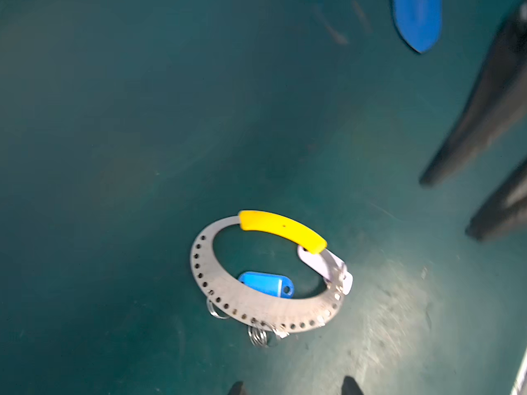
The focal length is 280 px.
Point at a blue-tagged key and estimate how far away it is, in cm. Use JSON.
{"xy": [274, 284], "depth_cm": 23.5}
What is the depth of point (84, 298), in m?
0.21
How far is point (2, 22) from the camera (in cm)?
24.5
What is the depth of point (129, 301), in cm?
21.5
